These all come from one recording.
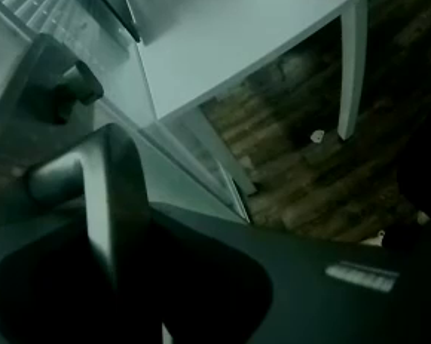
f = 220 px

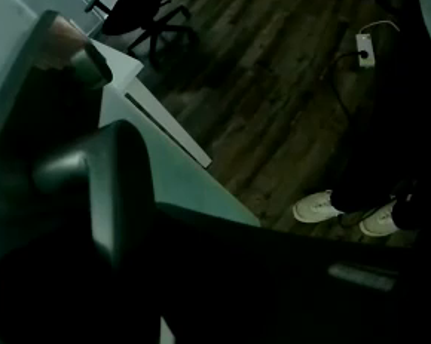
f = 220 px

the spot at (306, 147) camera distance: 1.004 m
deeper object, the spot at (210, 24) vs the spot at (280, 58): the spot at (210, 24)
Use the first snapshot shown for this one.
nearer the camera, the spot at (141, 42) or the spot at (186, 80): the spot at (186, 80)
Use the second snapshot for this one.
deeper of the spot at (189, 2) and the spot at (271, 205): the spot at (189, 2)
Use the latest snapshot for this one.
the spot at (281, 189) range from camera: 0.997 m
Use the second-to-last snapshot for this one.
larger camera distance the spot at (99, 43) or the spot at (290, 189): the spot at (290, 189)
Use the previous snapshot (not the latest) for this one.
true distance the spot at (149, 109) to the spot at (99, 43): 0.176 m
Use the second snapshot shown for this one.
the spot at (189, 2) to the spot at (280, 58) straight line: 1.073 m
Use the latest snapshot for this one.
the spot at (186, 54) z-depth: 1.396 m
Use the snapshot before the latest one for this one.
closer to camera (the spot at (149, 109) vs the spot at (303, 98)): the spot at (149, 109)
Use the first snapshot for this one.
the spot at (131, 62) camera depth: 0.468 m
